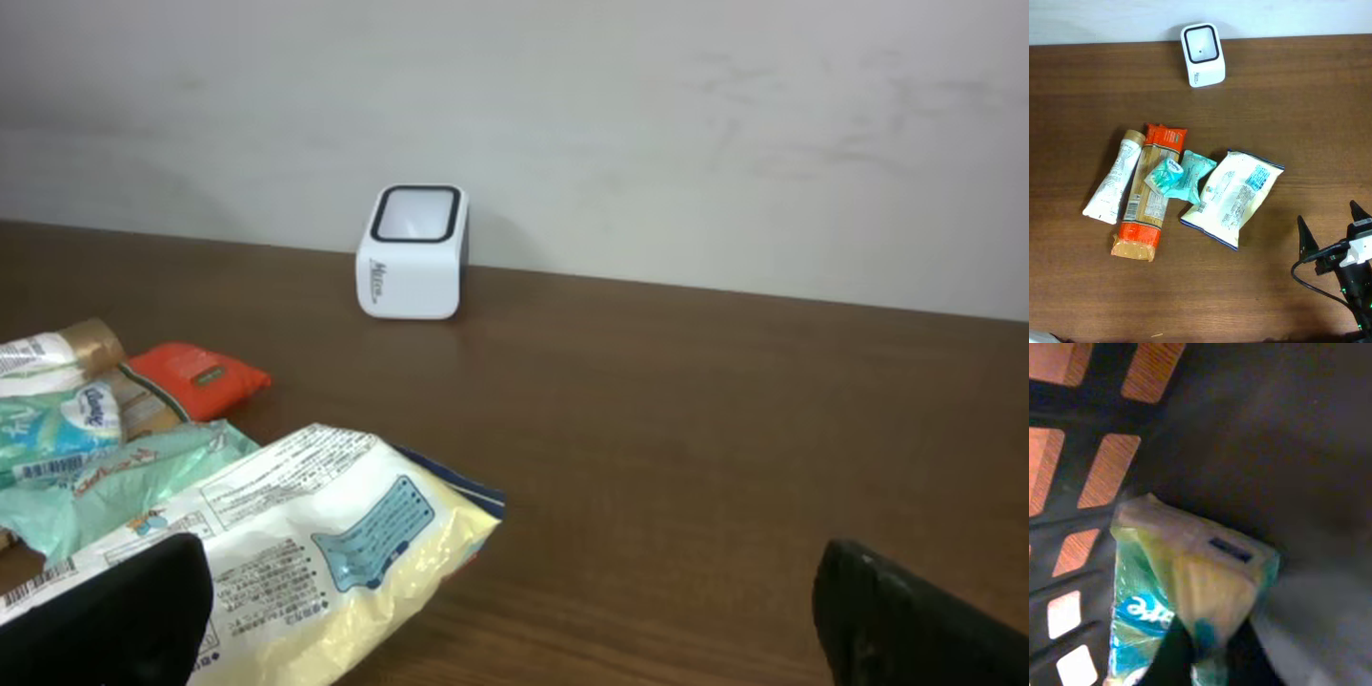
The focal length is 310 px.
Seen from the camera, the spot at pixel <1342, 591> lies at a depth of 8.6 centimetres.
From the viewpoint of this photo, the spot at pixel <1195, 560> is 7.9 centimetres away.
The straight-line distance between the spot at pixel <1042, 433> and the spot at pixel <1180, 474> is 4.2 centimetres.
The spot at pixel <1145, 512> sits 9.4 centimetres from the camera.
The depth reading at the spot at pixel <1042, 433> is 6.8 centimetres.
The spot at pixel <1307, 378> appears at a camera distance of 7.7 centimetres.
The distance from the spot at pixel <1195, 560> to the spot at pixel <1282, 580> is 3.2 centimetres.
